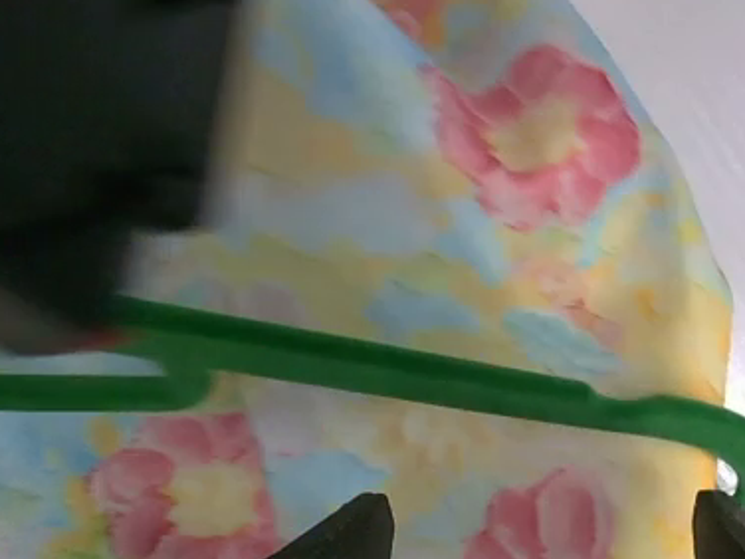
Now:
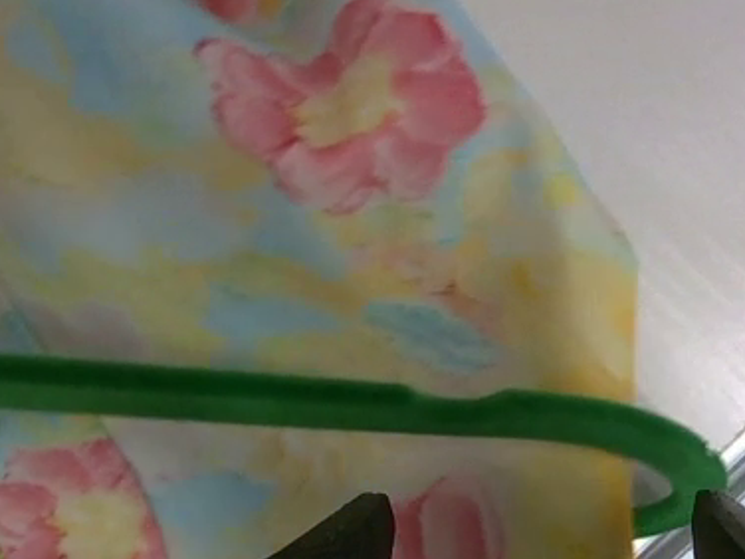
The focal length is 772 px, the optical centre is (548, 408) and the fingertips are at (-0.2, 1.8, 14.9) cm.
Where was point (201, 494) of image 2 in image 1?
[317, 473]
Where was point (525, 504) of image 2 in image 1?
[634, 495]
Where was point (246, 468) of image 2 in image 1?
[364, 451]
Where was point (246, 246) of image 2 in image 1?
[429, 247]
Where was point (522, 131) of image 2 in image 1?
[662, 178]
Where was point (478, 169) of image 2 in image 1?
[622, 205]
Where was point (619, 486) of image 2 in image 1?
[707, 484]
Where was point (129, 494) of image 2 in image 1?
[248, 468]
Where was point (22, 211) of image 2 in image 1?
[230, 193]
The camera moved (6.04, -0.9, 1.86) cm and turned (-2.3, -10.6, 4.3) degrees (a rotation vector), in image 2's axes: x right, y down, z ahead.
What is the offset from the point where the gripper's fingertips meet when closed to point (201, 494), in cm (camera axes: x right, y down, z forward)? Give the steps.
Same point in image 1: (317, 473)
Lens distortion: small
With the camera's turn undone = (317, 473) rotated by (2.3, 10.6, -4.3) degrees = (470, 451)
Disparity in x = 470 - 201 = 269 px
Pixels from centre = 470 - 548 = -78 px
Depth = (focal length × move right - pixels from centre × move ahead) / disparity = (772 × 6.04 - (-78) × 1.86) / 269 = (4662.88 - (-145.08)) / 269 = 4807.96 / 269 = 17.9 cm
Right of the camera = (x - centre x) × depth / focal length = (201 - 548) × 17.9 / 772 = -8.0 cm
Down from the camera = (y - centre y) × depth / focal length = (494 - 408) × 17.9 / 772 = 2.0 cm
From the fingertips = (right, down, depth) - fingertips = (-8.0, 2.0, 17.9) - (-0.2, 1.8, 14.9) = (-7.8, 0.2, 3.0) cm
Between the fingers? no
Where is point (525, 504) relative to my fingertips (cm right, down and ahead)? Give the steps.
Same point in image 1: (634, 495)
Lens distortion: small
With the camera's turn undone = (634, 495) rotated by (2.3, 10.6, -4.3) degrees = (788, 454)
Disparity in x = 788 - 525 = 263 px
Pixels from centre = 788 - 548 = 240 px
Depth = (focal length × move right - pixels from centre × move ahead) / disparity = (772 × 6.04 - 240 × 1.86) / 263 = (4662.88 - 446.4) / 263 = 4216.48 / 263 = 16.0 cm
Right of the camera = (x - centre x) × depth / focal length = (525 - 548) × 16.0 / 772 = -0.5 cm
Down from the camera = (y - centre y) × depth / focal length = (504 - 408) × 16.0 / 772 = 2.0 cm
From the fingertips = (right, down, depth) - fingertips = (-0.5, 2.0, 16.0) - (-0.2, 1.8, 14.9) = (-0.3, 0.2, 1.1) cm
Between the fingers? yes
